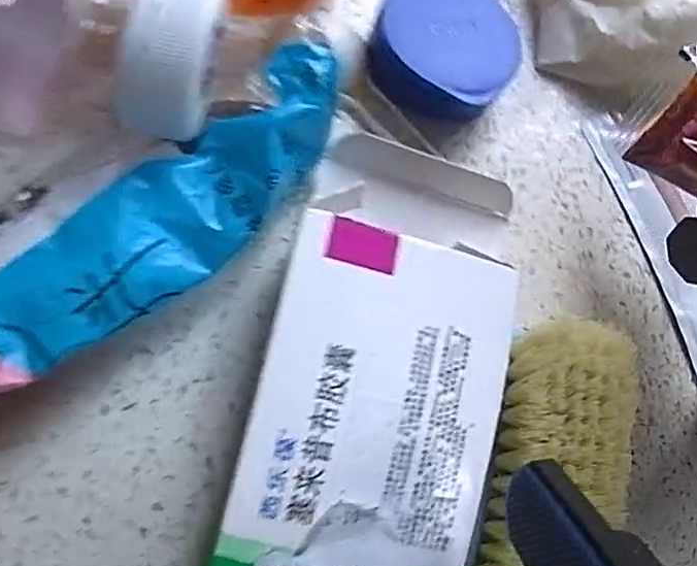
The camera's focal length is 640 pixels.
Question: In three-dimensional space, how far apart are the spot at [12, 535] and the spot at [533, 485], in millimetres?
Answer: About 130 millimetres.

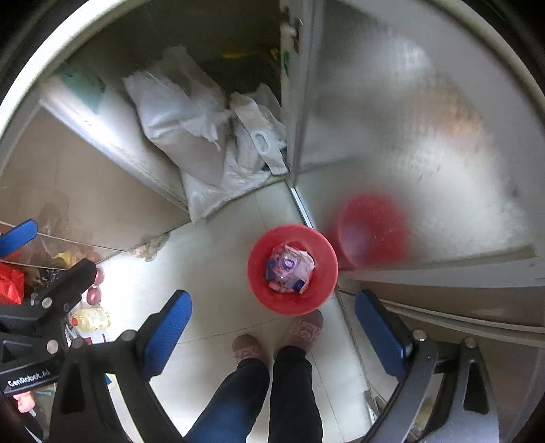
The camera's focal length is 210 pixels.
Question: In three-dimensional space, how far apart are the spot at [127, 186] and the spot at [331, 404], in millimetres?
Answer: About 1062 millimetres.

